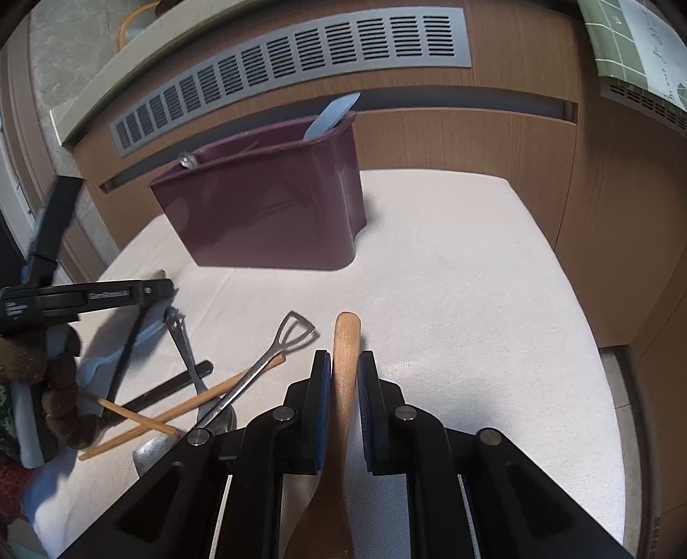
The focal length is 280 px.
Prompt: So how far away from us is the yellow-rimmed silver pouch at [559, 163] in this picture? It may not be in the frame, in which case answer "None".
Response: None

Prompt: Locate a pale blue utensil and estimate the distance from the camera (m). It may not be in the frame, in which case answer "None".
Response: [331, 116], 0.159 metres

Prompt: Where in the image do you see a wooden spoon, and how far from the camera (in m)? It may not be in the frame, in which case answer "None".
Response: [345, 338], 0.135 metres

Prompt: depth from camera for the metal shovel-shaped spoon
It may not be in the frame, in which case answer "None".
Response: 0.153 metres from the camera.

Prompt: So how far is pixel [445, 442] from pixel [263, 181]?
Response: Around 0.174 metres, point to point.

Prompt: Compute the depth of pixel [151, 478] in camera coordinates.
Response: Somewhere near 0.045 metres.

